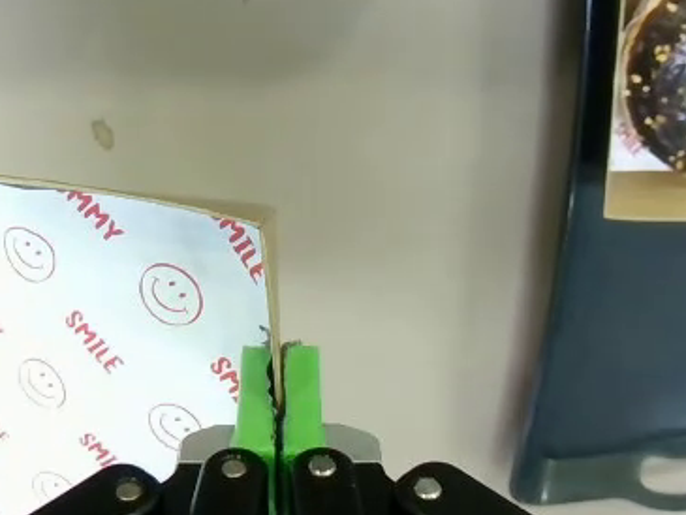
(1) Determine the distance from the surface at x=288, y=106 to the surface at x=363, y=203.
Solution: about 2.5 in
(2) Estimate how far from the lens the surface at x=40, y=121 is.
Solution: about 12.3 in
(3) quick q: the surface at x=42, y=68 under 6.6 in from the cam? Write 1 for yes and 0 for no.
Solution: 0
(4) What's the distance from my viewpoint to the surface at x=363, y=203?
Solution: about 13.4 in
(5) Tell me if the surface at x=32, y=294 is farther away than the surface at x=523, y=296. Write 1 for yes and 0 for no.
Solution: 0
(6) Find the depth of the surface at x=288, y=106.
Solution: about 12.4 in
